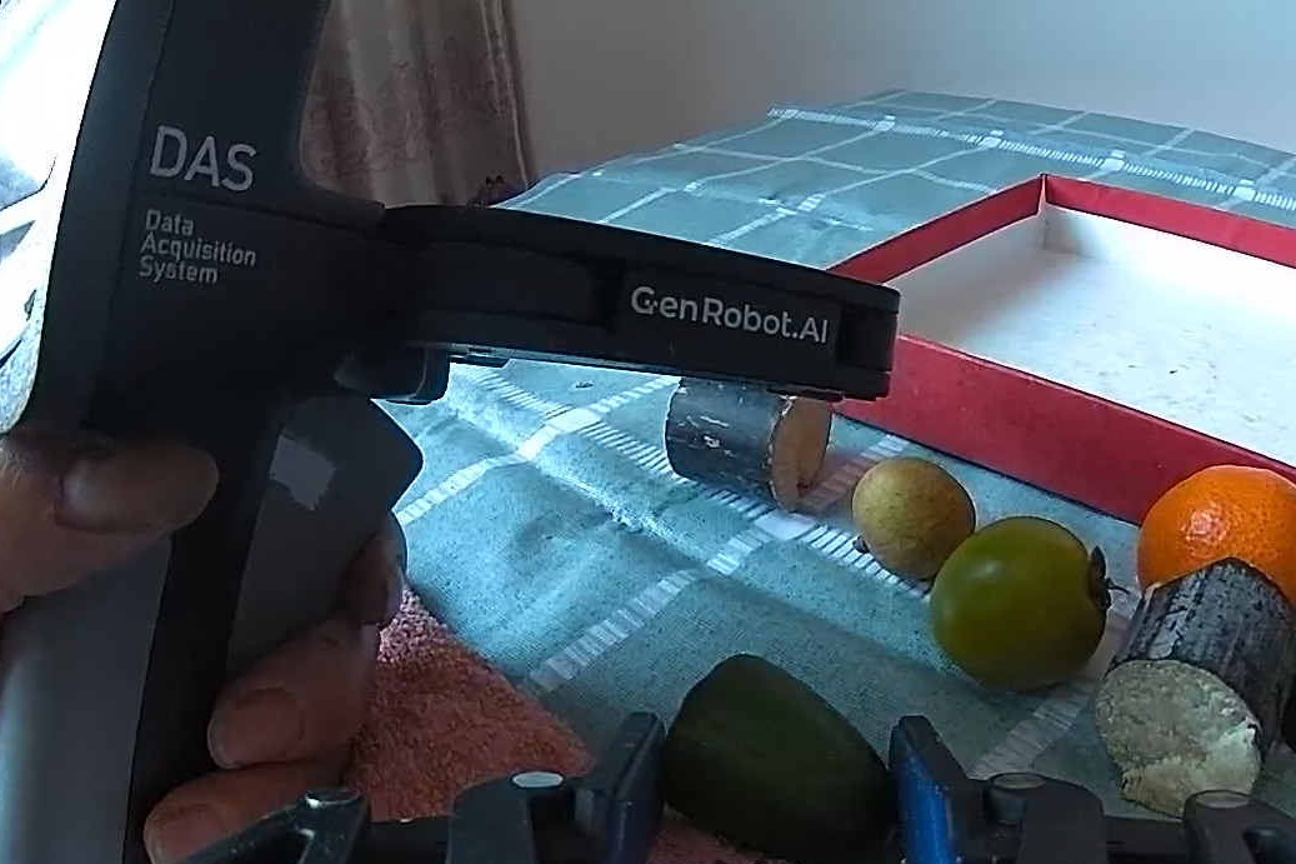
[request] So the gripper opens to 0.08 m. Is the green tomato at (1019, 603) too wide for it? (Y/N)
[reply] N
[request] To be centred horizontally in the shot, must the green tomato at (1019, 603) move to the right or to the left?
[reply] left
